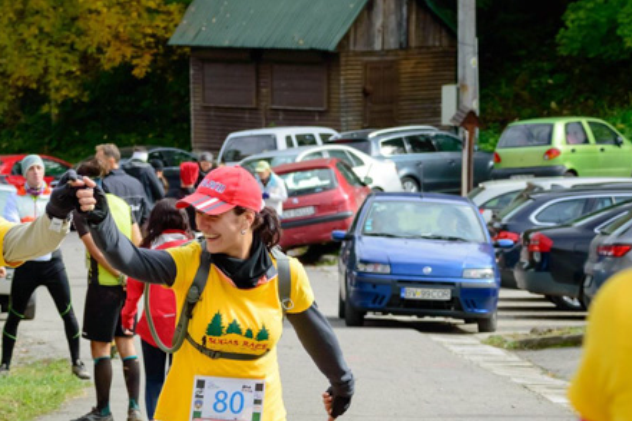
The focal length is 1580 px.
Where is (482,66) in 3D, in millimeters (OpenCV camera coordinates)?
(5250, -4559, 50629)

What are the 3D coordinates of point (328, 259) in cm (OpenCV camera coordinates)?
(24, 92, 2944)

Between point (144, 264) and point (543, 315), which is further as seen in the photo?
point (543, 315)

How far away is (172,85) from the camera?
178 ft

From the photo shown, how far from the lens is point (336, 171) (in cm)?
2815

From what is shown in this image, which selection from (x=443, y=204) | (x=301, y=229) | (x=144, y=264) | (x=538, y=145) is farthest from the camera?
(x=538, y=145)

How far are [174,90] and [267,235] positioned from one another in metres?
48.8

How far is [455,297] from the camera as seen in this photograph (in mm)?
18975

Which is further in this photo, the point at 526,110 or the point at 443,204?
the point at 526,110

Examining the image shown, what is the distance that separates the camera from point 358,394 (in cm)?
1370

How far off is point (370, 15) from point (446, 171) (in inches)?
516

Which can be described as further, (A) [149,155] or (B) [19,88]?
(B) [19,88]

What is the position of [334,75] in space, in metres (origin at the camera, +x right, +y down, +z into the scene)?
(0.56, -4.10, 48.07)

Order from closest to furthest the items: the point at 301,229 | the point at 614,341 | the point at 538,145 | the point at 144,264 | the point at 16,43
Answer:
the point at 614,341 → the point at 144,264 → the point at 301,229 → the point at 538,145 → the point at 16,43

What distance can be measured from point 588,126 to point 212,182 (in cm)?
3126

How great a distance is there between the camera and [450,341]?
1857cm

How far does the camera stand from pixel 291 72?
48.9 meters

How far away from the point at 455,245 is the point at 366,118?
28963 millimetres

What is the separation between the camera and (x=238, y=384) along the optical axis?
18.0ft

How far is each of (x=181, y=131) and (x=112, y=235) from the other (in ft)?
159

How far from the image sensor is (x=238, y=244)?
18.6ft

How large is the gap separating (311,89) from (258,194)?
4307 centimetres

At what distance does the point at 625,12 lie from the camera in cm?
4151
